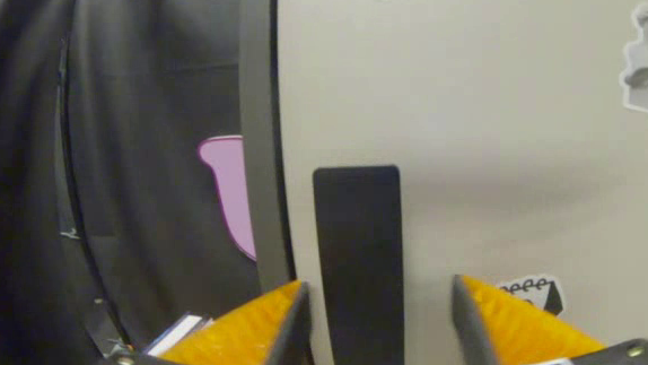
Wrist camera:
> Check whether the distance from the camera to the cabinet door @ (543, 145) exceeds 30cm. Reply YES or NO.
NO.
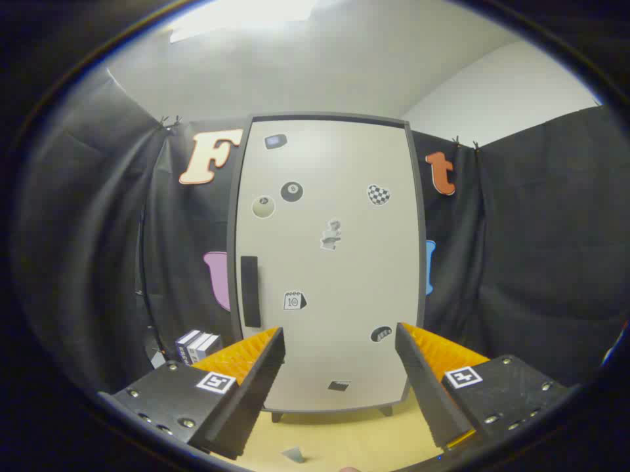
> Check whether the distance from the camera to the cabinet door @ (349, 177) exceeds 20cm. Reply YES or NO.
YES.
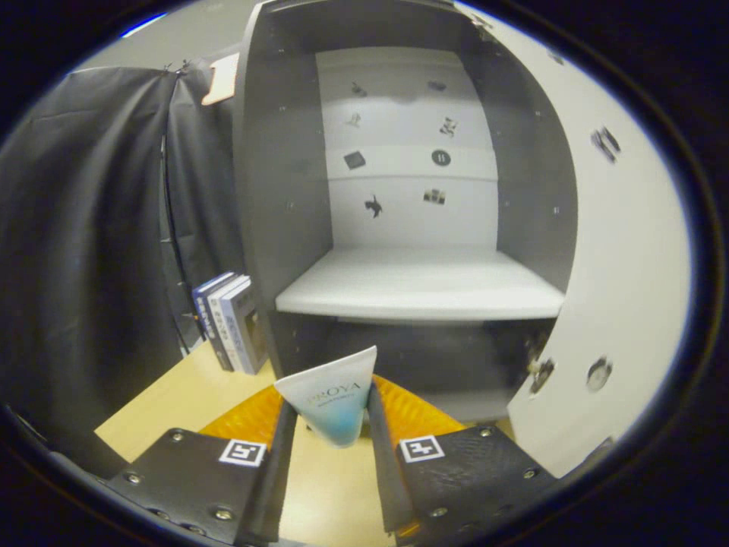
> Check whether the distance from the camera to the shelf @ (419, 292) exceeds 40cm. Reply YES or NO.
NO.
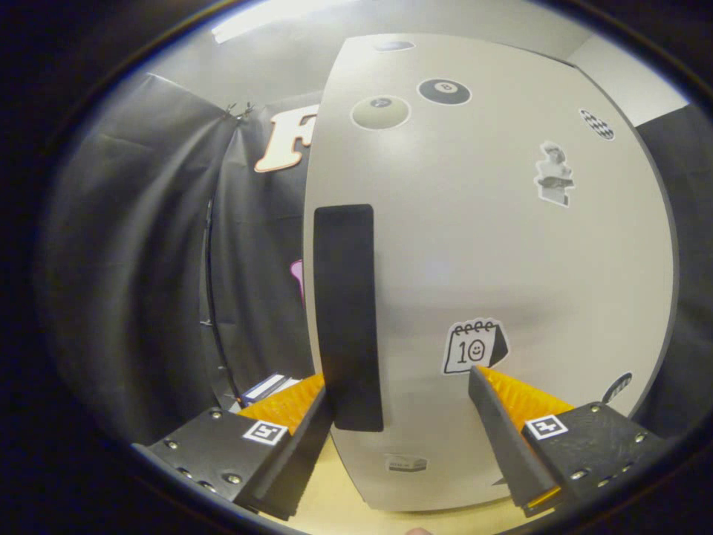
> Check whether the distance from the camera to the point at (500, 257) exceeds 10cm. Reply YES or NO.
YES.
